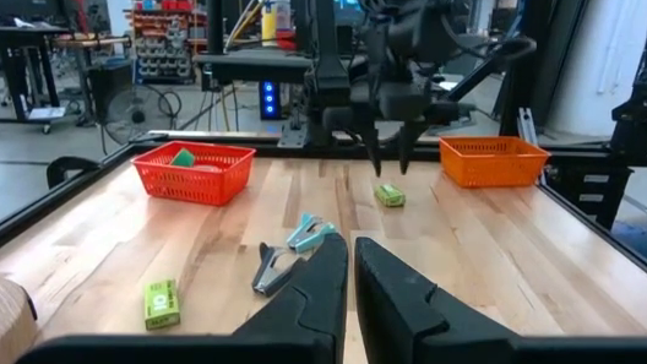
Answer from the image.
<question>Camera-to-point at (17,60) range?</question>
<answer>Around 301.4 cm</answer>
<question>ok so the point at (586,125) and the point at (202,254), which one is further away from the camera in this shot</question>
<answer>The point at (586,125)</answer>
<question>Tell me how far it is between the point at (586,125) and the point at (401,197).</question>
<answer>Around 356.1 cm</answer>
